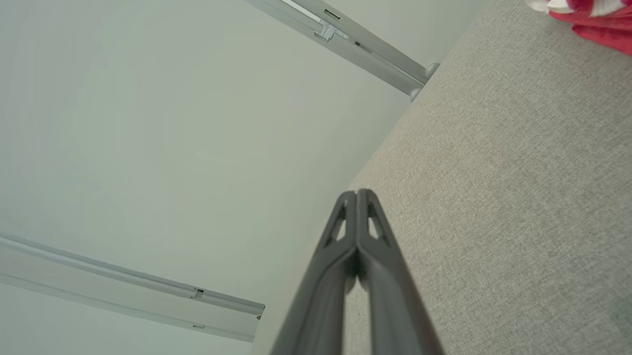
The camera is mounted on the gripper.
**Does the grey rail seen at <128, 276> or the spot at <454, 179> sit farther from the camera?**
The grey rail seen at <128, 276> is the farther one.

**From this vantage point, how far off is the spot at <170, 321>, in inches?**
Around 40 in.

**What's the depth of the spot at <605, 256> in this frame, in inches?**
5 in from the camera.

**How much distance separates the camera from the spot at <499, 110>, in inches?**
Close to 9 in.

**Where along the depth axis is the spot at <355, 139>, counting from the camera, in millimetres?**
757 mm or so.

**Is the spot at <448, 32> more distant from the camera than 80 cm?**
No

